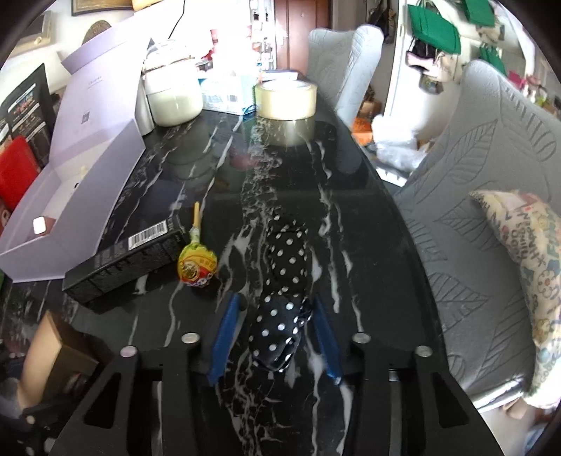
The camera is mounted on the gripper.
the black polka-dot cloth, width

2.4 cm

How far does the camera sit from the tape roll seen at 281,100?

27.8 cm

In this picture, how far from the camera is the white jar?

25.6 cm

